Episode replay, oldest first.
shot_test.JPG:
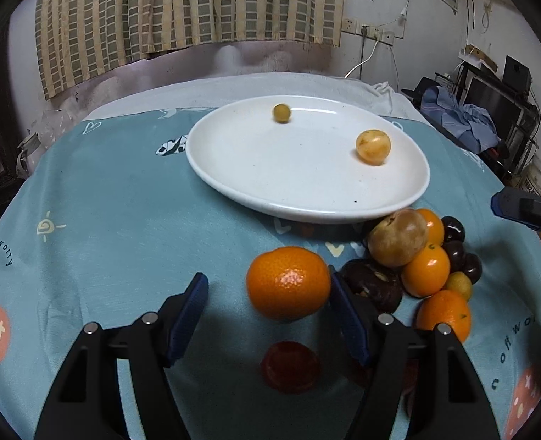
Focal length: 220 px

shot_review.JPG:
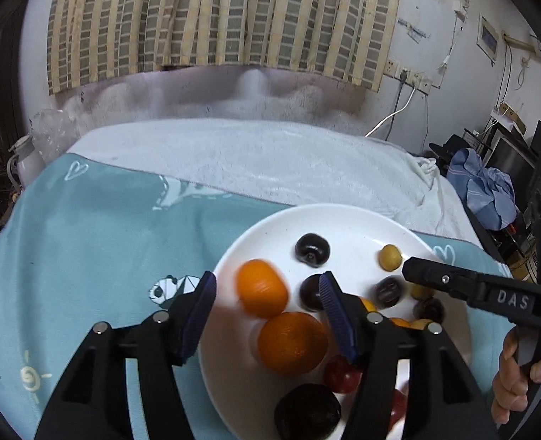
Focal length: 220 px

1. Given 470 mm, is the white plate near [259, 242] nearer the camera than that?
Yes.
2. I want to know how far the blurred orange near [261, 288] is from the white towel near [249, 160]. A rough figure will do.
About 239 mm.
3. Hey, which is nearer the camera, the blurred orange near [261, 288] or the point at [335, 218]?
The blurred orange near [261, 288].
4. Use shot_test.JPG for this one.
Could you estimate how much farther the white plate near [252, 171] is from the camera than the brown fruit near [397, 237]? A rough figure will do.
About 96 mm.
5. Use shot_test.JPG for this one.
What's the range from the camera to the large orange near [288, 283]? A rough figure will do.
About 99 mm.
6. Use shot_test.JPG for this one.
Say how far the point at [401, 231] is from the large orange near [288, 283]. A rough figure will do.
About 69 mm.
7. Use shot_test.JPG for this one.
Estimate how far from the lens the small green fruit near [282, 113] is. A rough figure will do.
About 268 mm.
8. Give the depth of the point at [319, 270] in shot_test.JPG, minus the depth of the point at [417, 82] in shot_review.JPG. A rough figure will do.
-634 mm.
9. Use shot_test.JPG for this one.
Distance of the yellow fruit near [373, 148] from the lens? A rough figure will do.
About 198 mm.
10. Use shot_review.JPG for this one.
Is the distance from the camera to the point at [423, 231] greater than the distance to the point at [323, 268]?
Yes.
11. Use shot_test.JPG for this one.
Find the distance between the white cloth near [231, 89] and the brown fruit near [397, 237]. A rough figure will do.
About 451 mm.
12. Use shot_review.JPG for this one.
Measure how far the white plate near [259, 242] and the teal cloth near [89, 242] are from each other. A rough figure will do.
About 189 mm.
